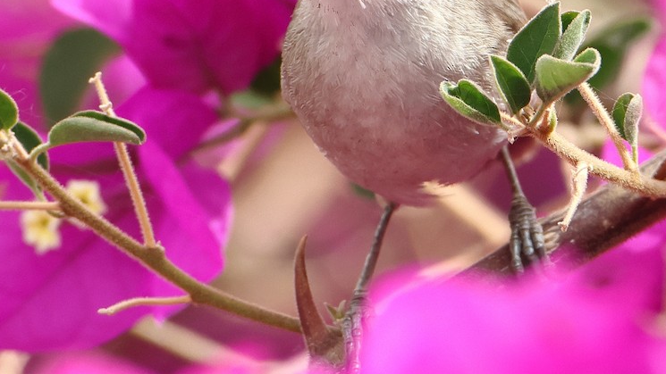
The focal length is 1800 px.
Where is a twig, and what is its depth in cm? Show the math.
Pixel: (153, 255)
Edges: (13, 162), (297, 330)
Size in the image = √((297 − 13)² + (330 − 162)²) = 330 px
True size ≈ 5.1 cm
Distance from the camera = focal length × true size / size in the image = 1800 × 5.1 / 330 = 27.8 cm
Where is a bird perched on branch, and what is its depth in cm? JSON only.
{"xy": [395, 45], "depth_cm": 32.2}
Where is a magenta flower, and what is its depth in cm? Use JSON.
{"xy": [79, 255], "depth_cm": 32.6}
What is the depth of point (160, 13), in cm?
33.1
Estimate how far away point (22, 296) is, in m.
0.32
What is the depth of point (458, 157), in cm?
31.4
